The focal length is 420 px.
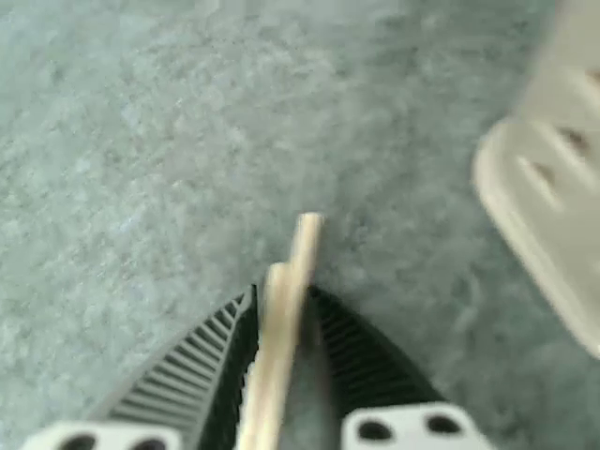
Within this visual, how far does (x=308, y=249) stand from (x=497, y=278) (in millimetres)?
52

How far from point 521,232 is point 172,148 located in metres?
0.11

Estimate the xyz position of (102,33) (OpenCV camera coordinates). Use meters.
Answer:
(-0.068, -0.067, 0.146)

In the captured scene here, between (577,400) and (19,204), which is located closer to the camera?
(577,400)

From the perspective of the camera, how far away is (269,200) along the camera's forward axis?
0.426ft

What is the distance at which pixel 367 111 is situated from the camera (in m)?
0.12

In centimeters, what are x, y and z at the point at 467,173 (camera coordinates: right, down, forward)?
(4.7, -1.5, 11.8)

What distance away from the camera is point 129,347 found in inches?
5.32

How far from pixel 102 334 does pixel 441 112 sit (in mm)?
126

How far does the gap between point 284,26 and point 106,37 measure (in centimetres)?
6.3

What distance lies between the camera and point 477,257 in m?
0.11

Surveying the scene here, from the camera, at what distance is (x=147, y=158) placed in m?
0.14

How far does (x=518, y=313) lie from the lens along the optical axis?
110mm

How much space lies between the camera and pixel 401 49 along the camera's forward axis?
0.413 ft

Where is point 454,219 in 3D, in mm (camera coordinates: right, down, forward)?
(43, -2, 116)

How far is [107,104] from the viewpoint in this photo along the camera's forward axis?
142 millimetres

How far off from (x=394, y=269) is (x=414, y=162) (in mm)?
31

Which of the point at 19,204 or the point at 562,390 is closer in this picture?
the point at 562,390

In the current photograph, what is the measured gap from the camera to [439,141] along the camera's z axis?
12.0cm

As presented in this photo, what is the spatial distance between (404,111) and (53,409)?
5.72 inches
